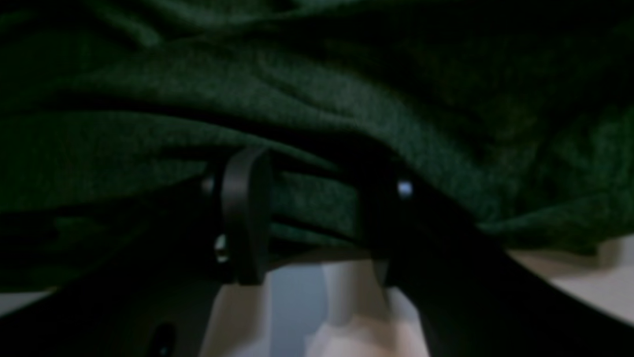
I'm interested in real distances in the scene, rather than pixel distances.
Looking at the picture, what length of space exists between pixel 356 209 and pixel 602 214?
0.226ft

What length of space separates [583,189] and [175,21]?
0.153 metres

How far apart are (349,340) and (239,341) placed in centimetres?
4.7

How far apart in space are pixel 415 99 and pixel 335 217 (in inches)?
1.87

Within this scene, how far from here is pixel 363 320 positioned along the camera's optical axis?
0.117 metres

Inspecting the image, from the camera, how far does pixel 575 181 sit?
94 mm

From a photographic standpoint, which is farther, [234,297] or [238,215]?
[234,297]

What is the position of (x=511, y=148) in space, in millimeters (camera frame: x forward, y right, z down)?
(101, 62, -9)

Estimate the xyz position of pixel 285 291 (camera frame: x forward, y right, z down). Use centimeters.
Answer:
(12.5, -1.3, 4.5)

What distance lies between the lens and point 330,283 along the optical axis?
12.1 cm

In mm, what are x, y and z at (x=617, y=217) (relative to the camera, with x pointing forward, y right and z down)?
(87, 83, 11)

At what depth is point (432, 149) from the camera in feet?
0.336

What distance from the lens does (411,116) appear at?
10.5 centimetres

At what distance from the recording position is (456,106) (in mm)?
104

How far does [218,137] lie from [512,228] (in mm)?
98

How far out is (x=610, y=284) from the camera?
0.100 metres

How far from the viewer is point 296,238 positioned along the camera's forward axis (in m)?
0.108

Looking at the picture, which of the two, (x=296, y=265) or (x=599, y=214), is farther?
(x=296, y=265)

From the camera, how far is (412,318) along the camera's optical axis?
113mm
